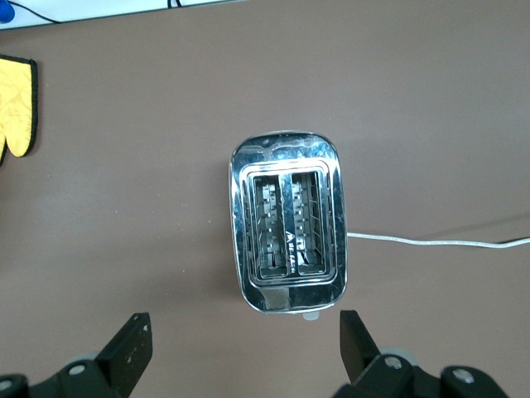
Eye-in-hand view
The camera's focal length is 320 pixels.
Query: will need to grip the toaster, how wide is it
Use centimeters. Digits only.
Result: 15.4
Query: Longest side of the toaster — how long, in centimeters? Digits only.
Result: 24.6
